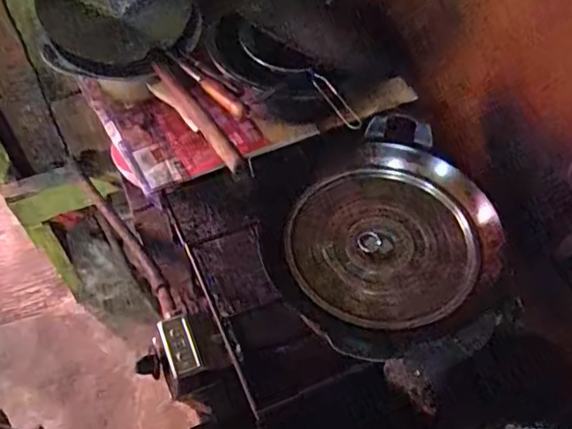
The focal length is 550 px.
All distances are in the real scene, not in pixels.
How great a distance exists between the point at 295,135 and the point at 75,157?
1.935 feet

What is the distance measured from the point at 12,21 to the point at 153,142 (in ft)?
1.322

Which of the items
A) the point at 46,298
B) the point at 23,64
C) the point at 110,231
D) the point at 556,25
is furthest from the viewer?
the point at 46,298

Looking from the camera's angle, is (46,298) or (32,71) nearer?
(32,71)

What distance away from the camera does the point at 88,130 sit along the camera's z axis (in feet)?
4.095

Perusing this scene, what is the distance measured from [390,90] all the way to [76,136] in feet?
2.360

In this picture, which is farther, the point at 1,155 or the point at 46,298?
the point at 46,298

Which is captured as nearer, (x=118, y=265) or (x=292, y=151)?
(x=292, y=151)

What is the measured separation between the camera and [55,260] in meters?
1.485

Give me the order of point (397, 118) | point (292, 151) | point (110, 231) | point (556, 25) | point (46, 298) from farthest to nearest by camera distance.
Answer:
point (46, 298), point (110, 231), point (292, 151), point (397, 118), point (556, 25)

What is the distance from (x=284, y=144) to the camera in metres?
0.917

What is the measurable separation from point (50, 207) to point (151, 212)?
309 mm

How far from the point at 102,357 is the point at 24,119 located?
0.678 metres

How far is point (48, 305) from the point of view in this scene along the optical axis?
5.937 ft

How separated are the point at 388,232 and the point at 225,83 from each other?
33.7 centimetres

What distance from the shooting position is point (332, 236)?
785 mm

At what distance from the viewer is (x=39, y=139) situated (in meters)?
1.240

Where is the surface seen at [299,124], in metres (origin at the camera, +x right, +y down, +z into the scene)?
(0.024, -0.153, 0.939)

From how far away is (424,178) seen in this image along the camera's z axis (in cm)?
81.0

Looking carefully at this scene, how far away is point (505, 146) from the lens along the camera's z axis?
83.8 cm

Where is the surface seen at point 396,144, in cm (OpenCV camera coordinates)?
(16.6, -10.6, 83.5)

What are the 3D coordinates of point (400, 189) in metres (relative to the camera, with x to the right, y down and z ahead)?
(0.169, -0.037, 0.817)

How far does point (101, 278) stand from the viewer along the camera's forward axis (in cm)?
153.5
